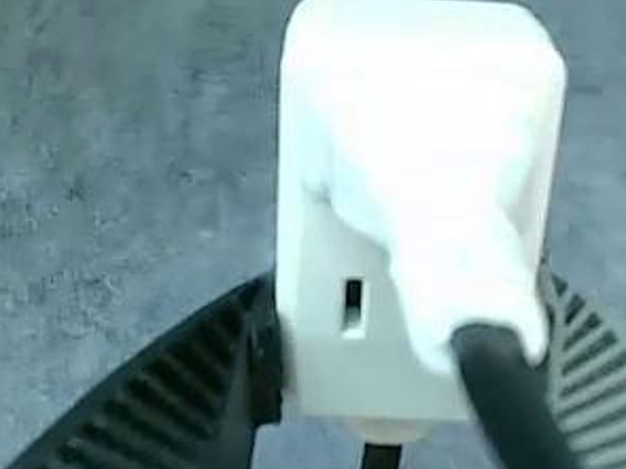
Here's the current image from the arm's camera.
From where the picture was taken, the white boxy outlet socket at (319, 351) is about 5.0 inches away.
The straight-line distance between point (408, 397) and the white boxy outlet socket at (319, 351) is 0.5 inches.
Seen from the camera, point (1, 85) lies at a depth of 10.6 inches.
